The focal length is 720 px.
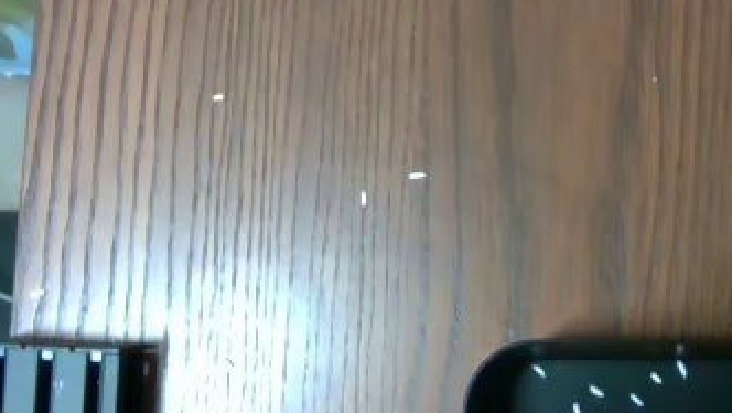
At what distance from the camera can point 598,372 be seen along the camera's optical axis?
273mm

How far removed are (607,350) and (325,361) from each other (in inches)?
4.53

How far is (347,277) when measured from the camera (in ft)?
0.99

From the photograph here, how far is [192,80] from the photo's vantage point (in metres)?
0.33

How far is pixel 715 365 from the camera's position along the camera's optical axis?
0.27 m

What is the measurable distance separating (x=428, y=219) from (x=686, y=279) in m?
0.11

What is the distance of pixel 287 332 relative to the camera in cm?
30.3

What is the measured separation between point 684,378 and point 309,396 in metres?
0.15

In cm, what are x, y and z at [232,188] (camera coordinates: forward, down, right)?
(31.5, -0.7, -5.5)

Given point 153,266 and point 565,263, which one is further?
point 153,266

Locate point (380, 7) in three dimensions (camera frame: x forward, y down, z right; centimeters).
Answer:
(31.5, -8.3, 0.7)

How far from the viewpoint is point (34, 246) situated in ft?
1.07

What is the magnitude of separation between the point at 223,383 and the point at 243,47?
0.14 m

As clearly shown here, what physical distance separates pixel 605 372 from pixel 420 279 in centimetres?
8.4

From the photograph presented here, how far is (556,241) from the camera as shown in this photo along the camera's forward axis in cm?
28.7

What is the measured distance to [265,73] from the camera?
12.59 inches

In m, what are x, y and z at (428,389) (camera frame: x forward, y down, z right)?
(0.288, 0.075, 0.026)

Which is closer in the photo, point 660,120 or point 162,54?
point 660,120

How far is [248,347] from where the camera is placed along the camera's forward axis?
305 mm

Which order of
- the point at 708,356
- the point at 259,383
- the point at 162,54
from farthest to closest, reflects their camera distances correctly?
the point at 162,54 > the point at 259,383 > the point at 708,356

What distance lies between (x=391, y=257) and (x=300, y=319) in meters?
0.05

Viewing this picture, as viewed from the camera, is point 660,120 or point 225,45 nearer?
point 660,120

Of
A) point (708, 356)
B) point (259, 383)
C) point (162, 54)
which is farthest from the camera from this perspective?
point (162, 54)
